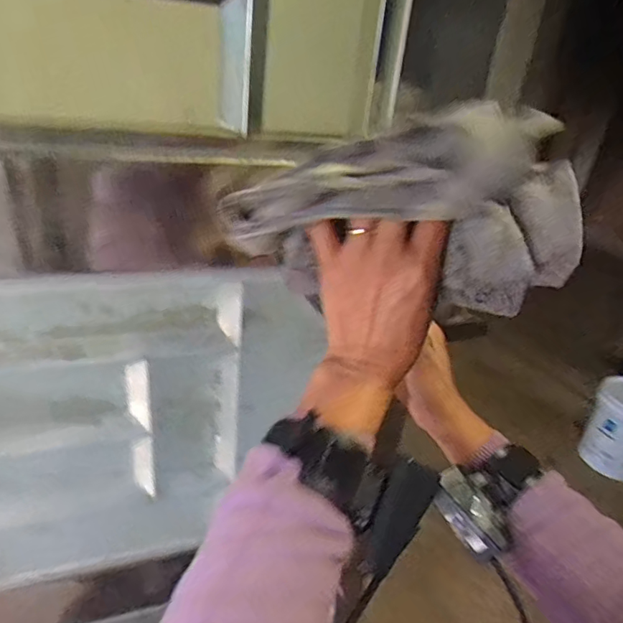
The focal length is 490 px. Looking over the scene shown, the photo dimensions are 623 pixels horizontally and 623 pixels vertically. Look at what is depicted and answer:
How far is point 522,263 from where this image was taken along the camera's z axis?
291 mm

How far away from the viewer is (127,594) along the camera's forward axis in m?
0.558

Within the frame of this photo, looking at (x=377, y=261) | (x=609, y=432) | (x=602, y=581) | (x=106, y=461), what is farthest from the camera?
(x=609, y=432)

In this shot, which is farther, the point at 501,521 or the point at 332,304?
the point at 501,521

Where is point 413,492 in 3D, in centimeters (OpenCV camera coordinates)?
(6.0, 10.6, 28.9)

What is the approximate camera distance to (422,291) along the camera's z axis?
1.007ft

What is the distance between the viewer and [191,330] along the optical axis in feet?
1.218

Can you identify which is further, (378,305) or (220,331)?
(220,331)

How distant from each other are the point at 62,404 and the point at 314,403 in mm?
196

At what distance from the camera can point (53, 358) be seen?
0.348 metres

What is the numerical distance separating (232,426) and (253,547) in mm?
187

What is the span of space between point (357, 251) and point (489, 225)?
0.079m

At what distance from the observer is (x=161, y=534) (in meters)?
0.461

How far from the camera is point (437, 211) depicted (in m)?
0.269

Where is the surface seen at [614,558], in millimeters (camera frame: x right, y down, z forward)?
(212, 173, 346)

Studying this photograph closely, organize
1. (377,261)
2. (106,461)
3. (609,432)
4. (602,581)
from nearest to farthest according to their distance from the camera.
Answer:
(377,261), (602,581), (106,461), (609,432)

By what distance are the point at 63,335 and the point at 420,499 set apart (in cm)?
25.9

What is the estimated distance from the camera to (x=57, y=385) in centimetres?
35.8

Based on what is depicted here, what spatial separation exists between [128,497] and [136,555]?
0.232ft

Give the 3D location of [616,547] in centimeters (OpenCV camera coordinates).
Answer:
(21.7, 16.8, 35.1)

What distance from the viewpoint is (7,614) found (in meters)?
0.523

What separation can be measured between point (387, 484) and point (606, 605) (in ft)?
0.611

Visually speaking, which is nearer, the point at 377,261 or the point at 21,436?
the point at 377,261
